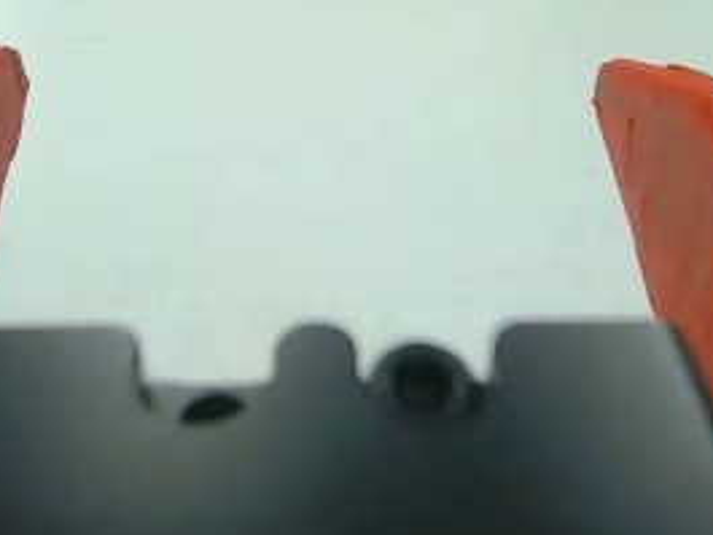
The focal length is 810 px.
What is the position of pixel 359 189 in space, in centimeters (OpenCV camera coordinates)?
(0.1, -3.5, 36.0)

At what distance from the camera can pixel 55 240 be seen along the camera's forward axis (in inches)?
11.86

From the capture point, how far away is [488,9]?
628 millimetres

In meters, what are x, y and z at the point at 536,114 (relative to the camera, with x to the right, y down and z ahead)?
(0.102, -0.087, 0.455)

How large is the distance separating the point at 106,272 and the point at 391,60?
280 millimetres

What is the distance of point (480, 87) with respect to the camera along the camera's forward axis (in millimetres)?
482

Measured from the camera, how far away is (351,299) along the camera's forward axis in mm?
291

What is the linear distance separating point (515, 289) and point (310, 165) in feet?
0.385

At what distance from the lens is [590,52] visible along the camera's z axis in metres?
0.558

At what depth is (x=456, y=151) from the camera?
403 millimetres

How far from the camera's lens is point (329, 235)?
325mm

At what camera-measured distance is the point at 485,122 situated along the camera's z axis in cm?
44.0

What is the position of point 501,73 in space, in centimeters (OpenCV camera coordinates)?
(9.2, -12.3, 50.6)

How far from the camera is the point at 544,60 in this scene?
536mm
